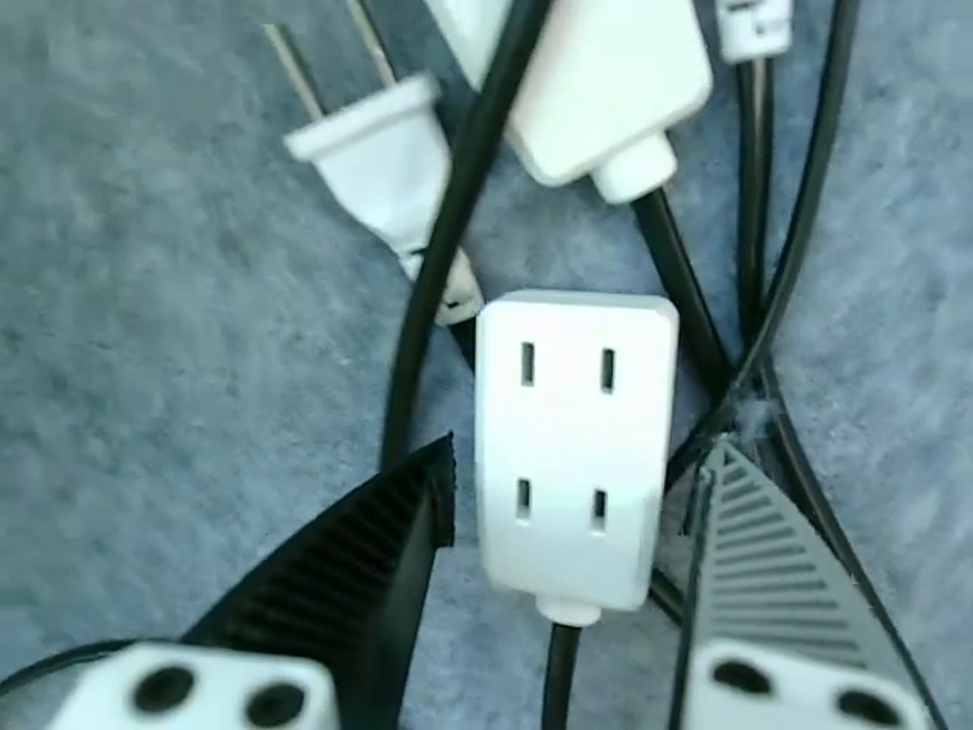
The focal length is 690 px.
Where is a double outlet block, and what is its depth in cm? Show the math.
Position in the image: (573, 440)
Edge pixels: (474, 454), (665, 465)
Apparent size = √((665 - 474)² + (465 - 454)²) = 191 px
Physical size ≈ 3.1 cm
Distance = focal length × physical size / apparent size = 690 × 3.1 / 191 = 11.2 cm
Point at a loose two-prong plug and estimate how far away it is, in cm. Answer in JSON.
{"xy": [371, 152], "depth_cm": 10.2}
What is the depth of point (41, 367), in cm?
13.5
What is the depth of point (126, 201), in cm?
12.0
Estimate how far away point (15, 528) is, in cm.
15.1
